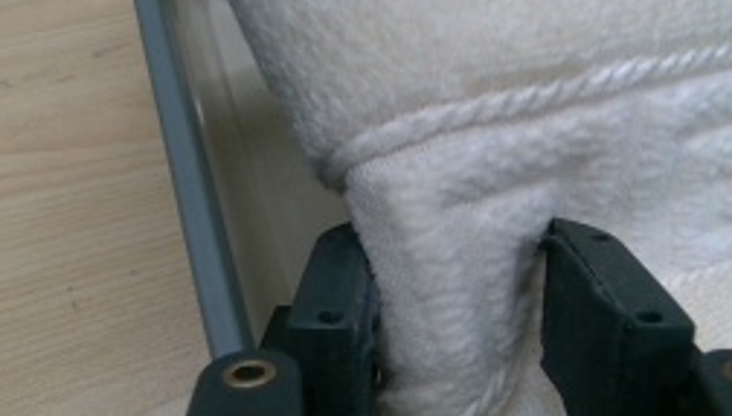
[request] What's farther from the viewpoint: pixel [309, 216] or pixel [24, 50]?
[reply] pixel [24, 50]
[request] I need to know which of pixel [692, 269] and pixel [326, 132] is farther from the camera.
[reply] pixel [692, 269]
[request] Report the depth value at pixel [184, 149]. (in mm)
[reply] 92
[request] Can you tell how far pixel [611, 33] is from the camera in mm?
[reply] 97
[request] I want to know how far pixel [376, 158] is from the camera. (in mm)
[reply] 91
